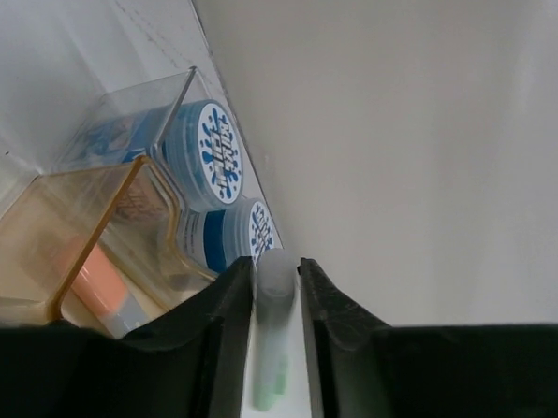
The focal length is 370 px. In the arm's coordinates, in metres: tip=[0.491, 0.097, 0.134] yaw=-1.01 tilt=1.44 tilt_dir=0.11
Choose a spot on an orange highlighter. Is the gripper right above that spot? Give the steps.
Orange highlighter: at (99, 288)
Where the gripper would land: (276, 263)
Offset right in the picture ≈ 0.016 m (measured parallel to the ground, though from here the point appears left of the landing spot)
Offset up in the picture ≈ -0.008 m
Picture right, in the arm's axes = (cos(yaw), sin(yaw)) = (cos(-1.01), sin(-1.01)) = (0.532, -0.847)
Picture up, in the arm's axes = (-sin(yaw), cos(yaw)) = (0.847, 0.532)
Move = offset right × picture right + offset up × picture up = 0.016 × (0.532, -0.847) + (-0.008) × (0.847, 0.532) = (0.002, -0.018) m
Goal = tip + move = (0.491, 0.097) + (0.002, -0.018) = (0.493, 0.079) m
Length of the move = √(0.002² + (-0.018)²) = 0.018 m
Lined up (within 0.02 m)? 0.018 < 0.02, so yes
